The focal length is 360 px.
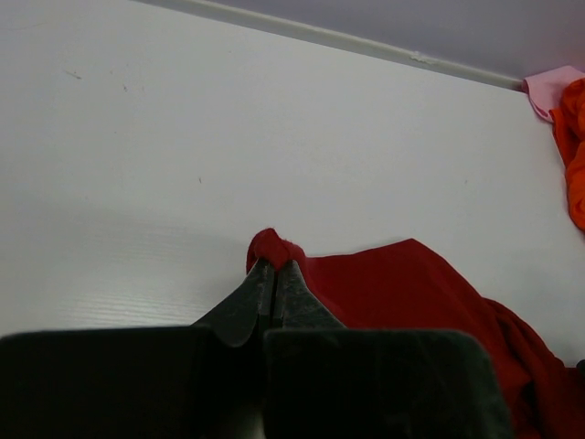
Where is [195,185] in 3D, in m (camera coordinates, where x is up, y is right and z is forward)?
(0.044, -0.111, 0.399)

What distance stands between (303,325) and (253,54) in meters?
0.478

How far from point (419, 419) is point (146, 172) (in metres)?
0.405

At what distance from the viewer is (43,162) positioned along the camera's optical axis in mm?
364

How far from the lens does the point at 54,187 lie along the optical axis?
35.8 centimetres

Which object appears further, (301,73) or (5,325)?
(301,73)

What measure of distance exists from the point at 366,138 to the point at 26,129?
39.5 cm

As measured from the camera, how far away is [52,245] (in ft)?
1.118

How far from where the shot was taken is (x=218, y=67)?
0.459 m

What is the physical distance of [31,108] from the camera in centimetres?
37.9

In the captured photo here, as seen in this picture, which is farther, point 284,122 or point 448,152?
point 448,152

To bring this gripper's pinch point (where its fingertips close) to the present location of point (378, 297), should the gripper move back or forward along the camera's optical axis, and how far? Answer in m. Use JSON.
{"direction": "forward", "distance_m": 0.236}

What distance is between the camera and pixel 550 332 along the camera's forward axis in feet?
1.503

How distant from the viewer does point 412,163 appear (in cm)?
49.1

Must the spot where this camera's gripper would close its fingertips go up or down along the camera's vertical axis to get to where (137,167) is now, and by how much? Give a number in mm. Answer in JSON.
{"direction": "up", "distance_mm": 78}

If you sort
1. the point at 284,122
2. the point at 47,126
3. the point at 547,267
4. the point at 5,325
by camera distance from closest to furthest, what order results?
1. the point at 5,325
2. the point at 47,126
3. the point at 284,122
4. the point at 547,267

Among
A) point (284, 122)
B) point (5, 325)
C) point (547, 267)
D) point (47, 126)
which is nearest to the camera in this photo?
point (5, 325)

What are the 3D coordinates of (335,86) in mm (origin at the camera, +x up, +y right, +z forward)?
(194, 57, 501)

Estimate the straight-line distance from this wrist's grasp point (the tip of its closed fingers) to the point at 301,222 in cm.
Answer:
26.8

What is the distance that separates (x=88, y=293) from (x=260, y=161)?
0.229 m

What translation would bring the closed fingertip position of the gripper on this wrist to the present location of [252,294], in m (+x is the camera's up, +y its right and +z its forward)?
(-0.004, -0.006, -0.049)

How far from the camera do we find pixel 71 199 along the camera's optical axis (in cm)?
35.9

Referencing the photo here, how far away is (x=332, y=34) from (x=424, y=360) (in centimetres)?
59.3

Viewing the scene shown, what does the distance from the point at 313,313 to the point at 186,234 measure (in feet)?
1.033

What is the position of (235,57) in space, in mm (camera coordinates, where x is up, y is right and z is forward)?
(222, -79, 472)

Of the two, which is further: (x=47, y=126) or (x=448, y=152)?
(x=448, y=152)

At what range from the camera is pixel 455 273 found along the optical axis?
16.48 inches
